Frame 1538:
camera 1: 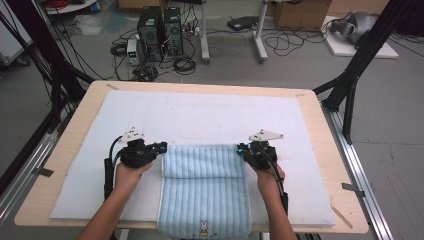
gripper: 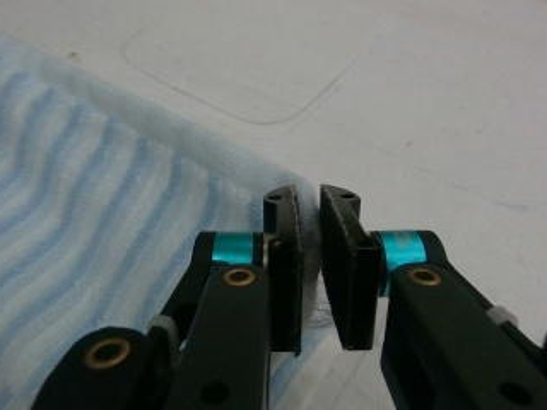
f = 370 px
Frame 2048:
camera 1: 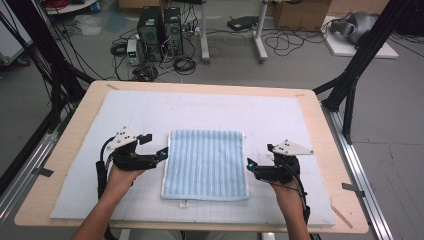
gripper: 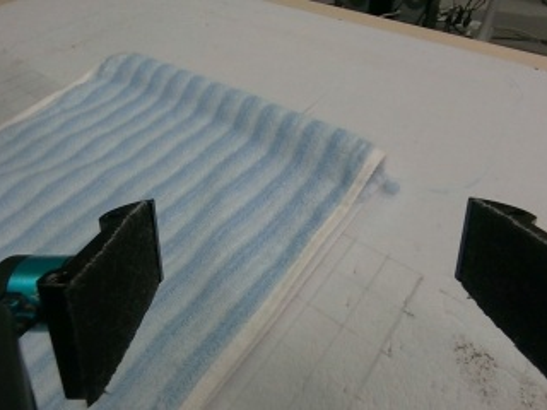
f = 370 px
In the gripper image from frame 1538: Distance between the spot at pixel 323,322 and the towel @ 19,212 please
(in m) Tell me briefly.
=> Approximately 0.143 meters.
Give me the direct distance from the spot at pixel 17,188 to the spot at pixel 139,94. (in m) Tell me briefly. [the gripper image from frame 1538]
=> Approximately 0.087 meters.
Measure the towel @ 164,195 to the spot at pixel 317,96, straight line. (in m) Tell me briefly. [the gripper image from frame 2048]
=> About 0.153 meters apart.
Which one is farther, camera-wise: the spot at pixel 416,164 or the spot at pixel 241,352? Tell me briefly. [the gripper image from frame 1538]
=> My answer is the spot at pixel 416,164.
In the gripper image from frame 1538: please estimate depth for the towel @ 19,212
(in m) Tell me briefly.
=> About 0.166 meters.
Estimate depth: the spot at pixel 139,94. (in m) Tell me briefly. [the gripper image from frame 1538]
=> Roughly 0.224 meters.
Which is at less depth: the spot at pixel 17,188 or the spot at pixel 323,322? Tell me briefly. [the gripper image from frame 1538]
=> Going with the spot at pixel 323,322.
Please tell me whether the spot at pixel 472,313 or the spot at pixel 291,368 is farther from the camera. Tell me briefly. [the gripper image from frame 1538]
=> The spot at pixel 291,368 is deeper.
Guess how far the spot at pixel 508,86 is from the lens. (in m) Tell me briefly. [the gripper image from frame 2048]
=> 0.310 meters from the camera.
